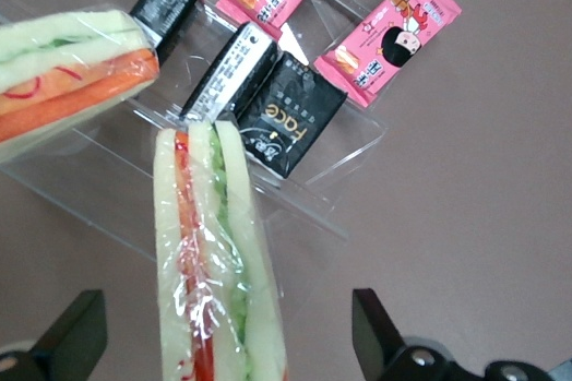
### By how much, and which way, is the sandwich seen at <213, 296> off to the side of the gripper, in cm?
left by 1.0 centimeters

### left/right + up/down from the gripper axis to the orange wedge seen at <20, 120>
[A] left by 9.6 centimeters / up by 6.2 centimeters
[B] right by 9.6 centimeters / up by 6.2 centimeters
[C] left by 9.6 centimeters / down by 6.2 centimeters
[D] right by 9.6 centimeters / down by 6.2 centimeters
A

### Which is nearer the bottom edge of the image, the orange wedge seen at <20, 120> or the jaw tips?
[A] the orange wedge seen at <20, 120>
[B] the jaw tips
B

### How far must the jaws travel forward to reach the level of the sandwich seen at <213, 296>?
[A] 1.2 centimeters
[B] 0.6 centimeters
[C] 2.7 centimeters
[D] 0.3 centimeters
C

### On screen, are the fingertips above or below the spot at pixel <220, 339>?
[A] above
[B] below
A

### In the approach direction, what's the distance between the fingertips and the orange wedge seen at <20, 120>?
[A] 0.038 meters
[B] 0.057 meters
A

